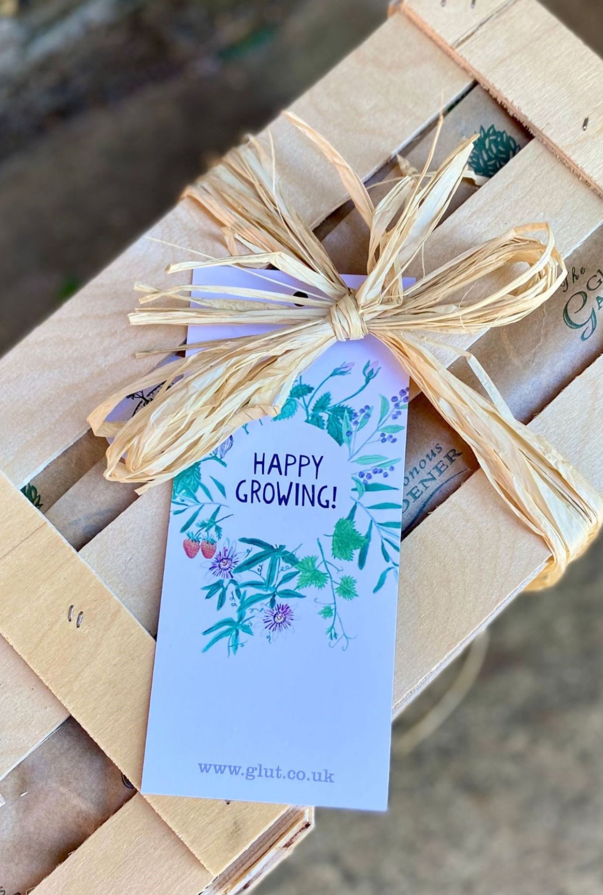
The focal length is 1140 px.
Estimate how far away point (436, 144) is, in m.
0.34
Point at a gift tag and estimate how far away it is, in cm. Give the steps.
Pixel: (285, 589)
Edges: (254, 799), (348, 280)
Apparent size = sqrt((348 - 254)^2 + (799 - 280)^2) = 527 px
Actual size ≈ 14.3 cm
Depth = focal length * actual size / apparent size = 1140 * 14.3 / 527 = 30.9 cm
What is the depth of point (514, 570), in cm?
31.4
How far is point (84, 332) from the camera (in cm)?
33.1
